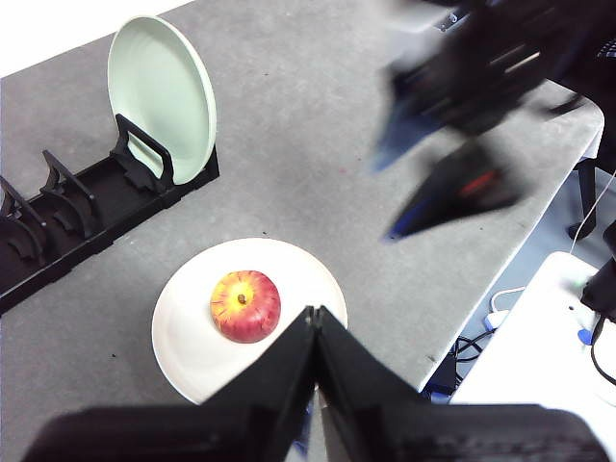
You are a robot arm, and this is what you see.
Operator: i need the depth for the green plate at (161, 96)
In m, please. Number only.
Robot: 0.560
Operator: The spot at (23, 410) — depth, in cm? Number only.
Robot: 41.3
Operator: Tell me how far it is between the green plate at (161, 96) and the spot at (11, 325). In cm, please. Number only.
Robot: 31.4
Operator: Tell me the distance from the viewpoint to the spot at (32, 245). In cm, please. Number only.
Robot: 49.7
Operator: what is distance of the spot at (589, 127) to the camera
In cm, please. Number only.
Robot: 73.9
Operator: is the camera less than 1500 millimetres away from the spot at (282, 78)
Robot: Yes.
